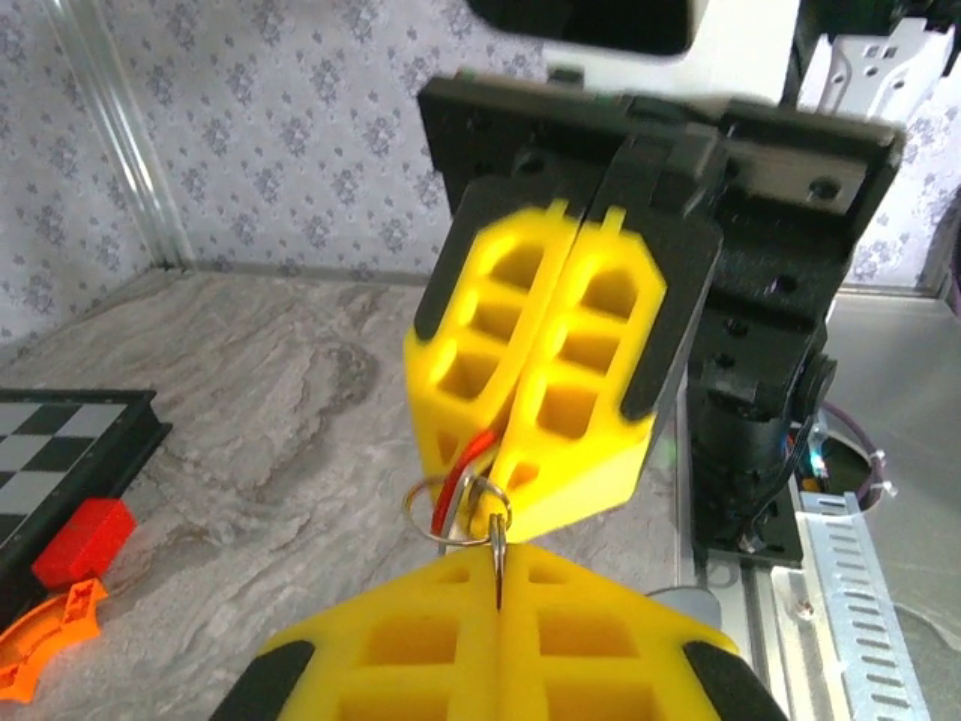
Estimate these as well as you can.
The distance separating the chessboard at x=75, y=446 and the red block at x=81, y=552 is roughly 106 mm.
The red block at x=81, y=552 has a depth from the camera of 398 mm.
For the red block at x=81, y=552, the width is 40 mm.
